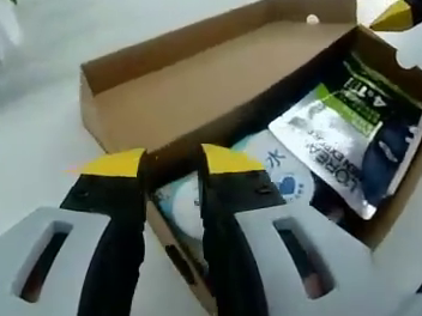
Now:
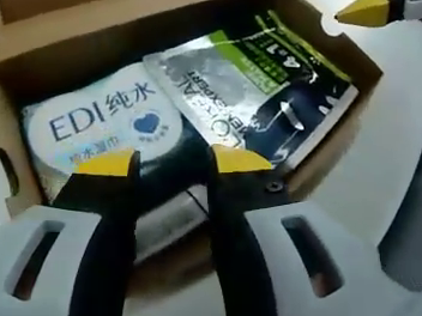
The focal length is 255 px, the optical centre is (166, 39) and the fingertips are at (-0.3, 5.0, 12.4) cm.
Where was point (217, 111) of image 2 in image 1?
[337, 162]
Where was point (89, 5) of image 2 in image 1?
[175, 67]
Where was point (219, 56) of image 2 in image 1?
[327, 111]
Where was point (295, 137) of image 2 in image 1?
[393, 169]
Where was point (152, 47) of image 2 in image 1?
[272, 113]
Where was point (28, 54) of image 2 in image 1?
[179, 139]
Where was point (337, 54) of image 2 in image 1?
[410, 84]
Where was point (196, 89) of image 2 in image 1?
[318, 146]
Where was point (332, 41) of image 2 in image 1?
[406, 73]
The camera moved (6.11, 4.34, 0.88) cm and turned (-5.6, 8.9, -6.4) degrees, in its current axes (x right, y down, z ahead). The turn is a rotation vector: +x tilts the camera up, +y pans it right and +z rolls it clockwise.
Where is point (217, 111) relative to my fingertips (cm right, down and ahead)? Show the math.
Match in image 1: (337, 162)
Lens distortion: too large to triangulate
Depth ≈ 16.0 cm
Right of the camera ≈ 3.3 cm
Down from the camera ≈ 4.8 cm
Offset = (right, down, depth) - fingertips = (3.3, 4.8, 16.0) - (-0.3, 5.0, 12.4) = (3.6, -0.2, 3.6) cm
Would closing now pinch that exact spot? no
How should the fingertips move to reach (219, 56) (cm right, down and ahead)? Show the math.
Match in image 1: (327, 111)
Lens distortion: too large to triangulate
Depth ≈ 20.2 cm
Right of the camera = (x - centre x) · depth / focal length = (219 - 166) · 20.2 / 255 = 4.2 cm
Down from the camera = (y - centre y) · depth / focal length = (56 - 39) · 20.2 / 255 = 1.3 cm
Offset = (right, down, depth) - fingertips = (4.2, 1.3, 20.2) - (-0.3, 5.0, 12.4) = (4.5, -3.7, 7.8) cm
Would closing now pinch that exact spot? no
